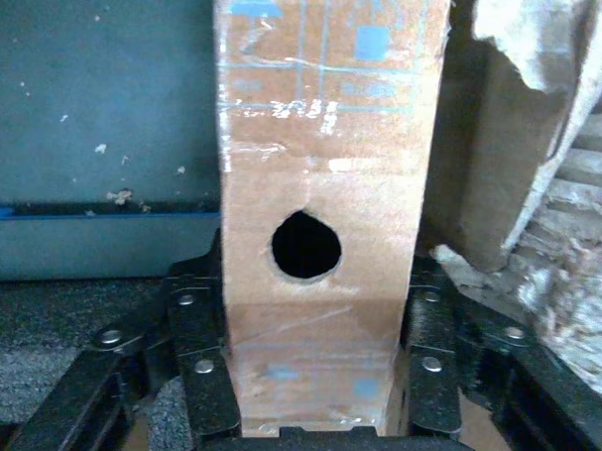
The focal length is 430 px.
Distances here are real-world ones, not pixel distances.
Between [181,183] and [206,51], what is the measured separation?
0.083 metres

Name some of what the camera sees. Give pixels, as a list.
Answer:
- cardboard box (318, 169)

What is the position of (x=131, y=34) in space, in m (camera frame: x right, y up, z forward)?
(-0.099, 0.112, 0.247)

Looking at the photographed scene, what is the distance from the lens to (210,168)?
10.93 inches

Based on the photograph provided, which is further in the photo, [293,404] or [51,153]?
[51,153]

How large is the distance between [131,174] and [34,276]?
0.088 meters

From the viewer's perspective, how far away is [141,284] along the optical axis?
10.77 inches

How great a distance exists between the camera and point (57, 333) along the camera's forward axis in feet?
0.705

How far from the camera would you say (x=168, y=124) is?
0.873 feet

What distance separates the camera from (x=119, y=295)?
260mm

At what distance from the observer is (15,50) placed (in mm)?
240

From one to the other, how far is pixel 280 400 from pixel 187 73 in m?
0.207

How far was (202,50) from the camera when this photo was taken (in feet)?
0.842

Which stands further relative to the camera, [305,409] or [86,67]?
[86,67]

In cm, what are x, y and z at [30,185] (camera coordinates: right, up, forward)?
(-17.1, 2.5, 26.2)

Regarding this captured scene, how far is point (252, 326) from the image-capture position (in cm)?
11.4

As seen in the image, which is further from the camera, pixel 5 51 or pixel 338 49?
pixel 5 51

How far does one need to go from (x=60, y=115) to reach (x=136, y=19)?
2.90 inches
